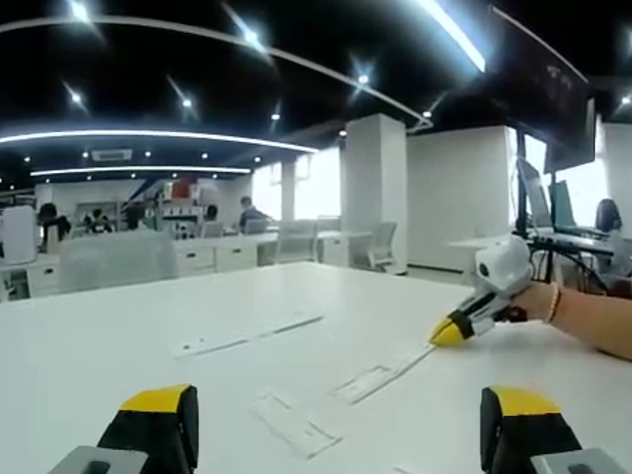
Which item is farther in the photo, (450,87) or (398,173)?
(398,173)

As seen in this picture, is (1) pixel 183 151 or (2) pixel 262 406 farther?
(1) pixel 183 151

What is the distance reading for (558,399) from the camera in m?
0.236

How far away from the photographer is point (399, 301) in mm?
785

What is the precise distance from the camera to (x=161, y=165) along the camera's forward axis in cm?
563.0

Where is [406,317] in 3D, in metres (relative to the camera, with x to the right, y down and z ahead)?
(0.206, 0.180, 0.646)

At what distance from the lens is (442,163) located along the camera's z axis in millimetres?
4769

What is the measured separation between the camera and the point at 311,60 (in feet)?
10.518

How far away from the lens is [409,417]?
269mm

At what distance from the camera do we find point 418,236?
507.5 cm

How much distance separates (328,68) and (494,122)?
2.811m

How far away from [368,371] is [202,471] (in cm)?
27.7

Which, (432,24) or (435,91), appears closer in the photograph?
(432,24)

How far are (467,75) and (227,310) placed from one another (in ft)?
13.222

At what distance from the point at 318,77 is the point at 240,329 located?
12.991 ft

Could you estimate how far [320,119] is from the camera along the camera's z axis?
509.1 cm

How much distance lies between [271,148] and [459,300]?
5739 mm

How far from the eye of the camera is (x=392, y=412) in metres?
0.284

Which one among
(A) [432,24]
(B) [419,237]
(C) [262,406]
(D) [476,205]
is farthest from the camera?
(B) [419,237]

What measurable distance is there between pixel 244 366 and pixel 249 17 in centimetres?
315.1

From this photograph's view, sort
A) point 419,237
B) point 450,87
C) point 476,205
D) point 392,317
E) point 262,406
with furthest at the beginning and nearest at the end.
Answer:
point 419,237 > point 476,205 > point 450,87 > point 392,317 > point 262,406

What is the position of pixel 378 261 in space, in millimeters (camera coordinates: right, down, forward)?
(780, 305, 3709)

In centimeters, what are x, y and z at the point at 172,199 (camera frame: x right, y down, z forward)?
(-286.2, -80.6, 552.7)
